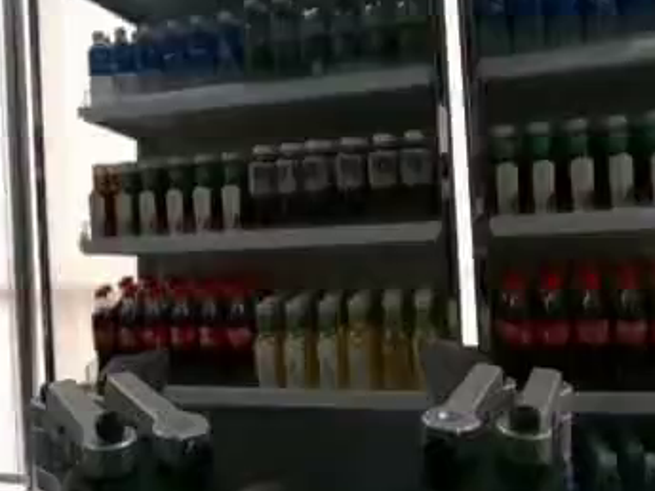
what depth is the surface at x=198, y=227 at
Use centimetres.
The depth is 150.9 centimetres.
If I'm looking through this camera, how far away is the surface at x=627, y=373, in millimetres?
About 1300 millimetres.
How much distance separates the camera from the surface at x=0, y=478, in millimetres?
I'd estimate 2379 millimetres.
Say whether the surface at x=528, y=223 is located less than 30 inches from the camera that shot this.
no
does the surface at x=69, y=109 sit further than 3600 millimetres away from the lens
no
